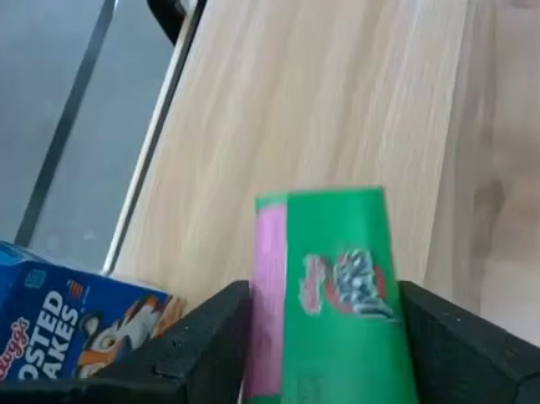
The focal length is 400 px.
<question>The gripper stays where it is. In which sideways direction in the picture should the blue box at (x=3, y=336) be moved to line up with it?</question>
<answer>right</answer>
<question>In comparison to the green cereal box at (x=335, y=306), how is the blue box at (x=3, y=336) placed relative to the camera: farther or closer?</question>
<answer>farther</answer>
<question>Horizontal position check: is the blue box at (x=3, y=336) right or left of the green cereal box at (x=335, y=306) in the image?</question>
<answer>left</answer>
